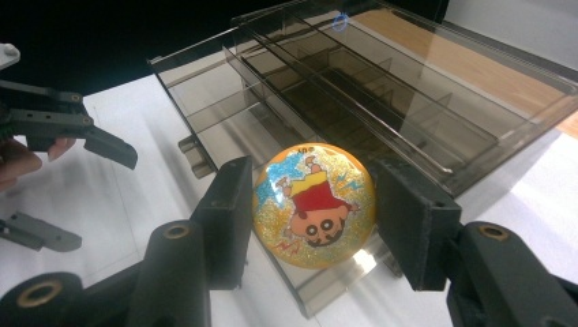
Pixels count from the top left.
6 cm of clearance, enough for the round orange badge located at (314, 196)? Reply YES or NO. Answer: YES
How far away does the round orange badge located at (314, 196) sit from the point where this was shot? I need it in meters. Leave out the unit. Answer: 0.085
